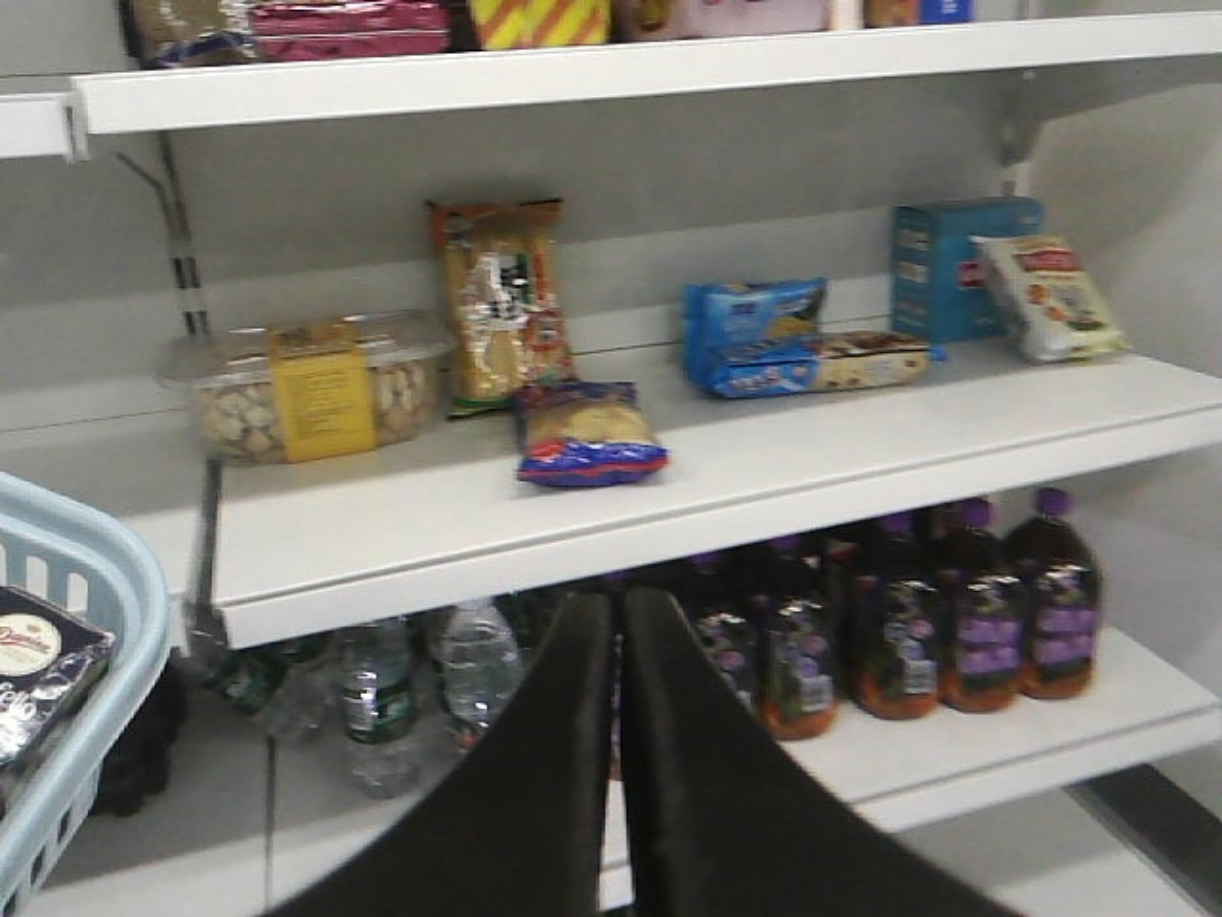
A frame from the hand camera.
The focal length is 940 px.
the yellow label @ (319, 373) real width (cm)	7.2
